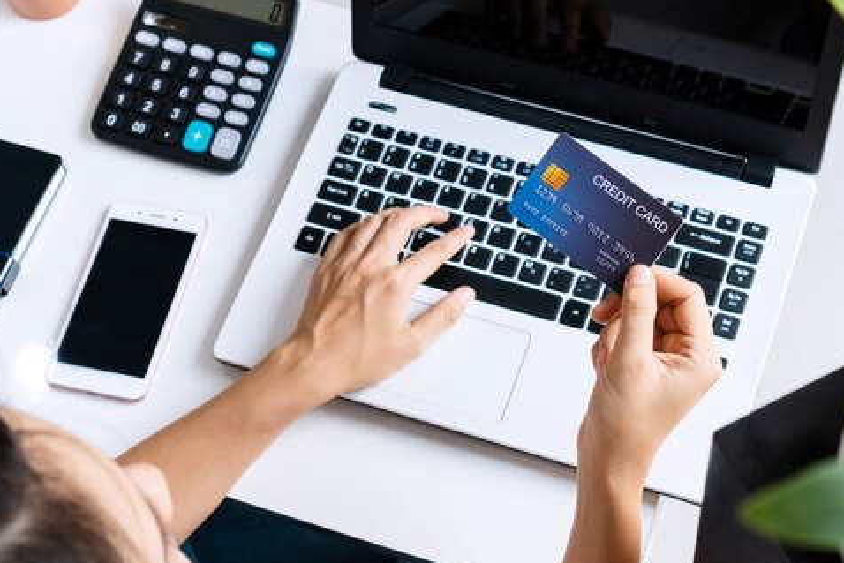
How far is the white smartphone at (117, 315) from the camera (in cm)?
104.7
